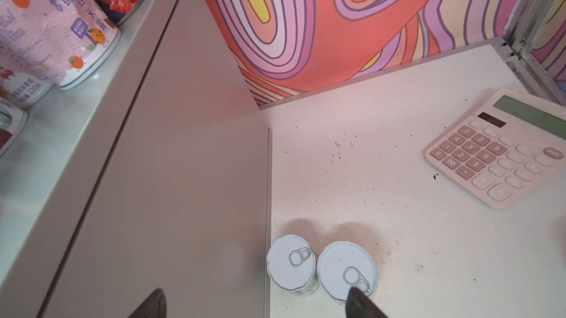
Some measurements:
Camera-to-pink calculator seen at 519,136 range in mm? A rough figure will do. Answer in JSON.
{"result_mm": 328}
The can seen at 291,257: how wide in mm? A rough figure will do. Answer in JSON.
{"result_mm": 73}
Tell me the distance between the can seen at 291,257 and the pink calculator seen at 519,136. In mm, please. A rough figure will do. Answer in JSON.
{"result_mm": 367}
